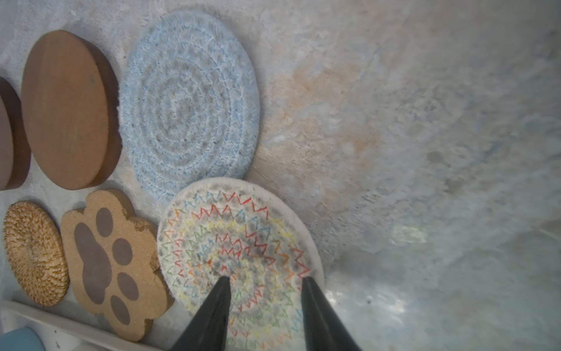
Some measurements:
the spot at pixel (118, 48)-the spot at pixel (217, 76) closer to camera = spot at pixel (217, 76)
lens-to-spot at pixel (52, 339) distance (mm) = 221
lens-to-spot at pixel (289, 128) distance (mm) = 101
far object the spot at pixel (171, 330) vs the spot at pixel (359, 186) = spot at pixel (171, 330)
the spot at pixel (171, 330) to the spot at pixel (52, 339) dist (mm) = 188
